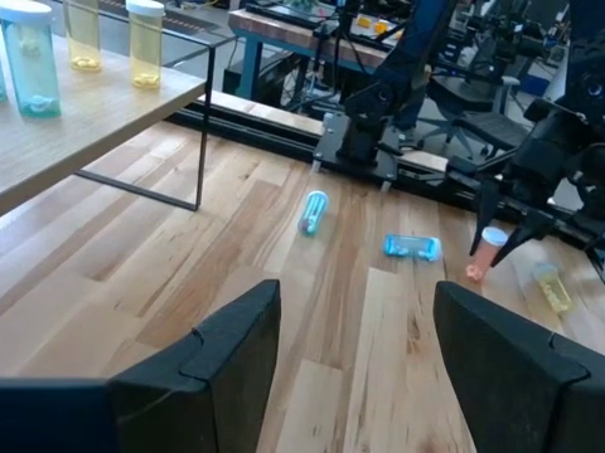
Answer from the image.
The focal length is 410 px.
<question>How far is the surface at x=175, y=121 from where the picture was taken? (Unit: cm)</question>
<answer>62.8 centimetres</answer>
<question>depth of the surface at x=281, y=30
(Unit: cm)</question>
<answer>149.7 centimetres</answer>
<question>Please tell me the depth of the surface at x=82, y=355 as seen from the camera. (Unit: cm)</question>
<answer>29.4 centimetres</answer>
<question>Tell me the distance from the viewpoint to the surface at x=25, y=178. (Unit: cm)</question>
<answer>20.9 centimetres</answer>
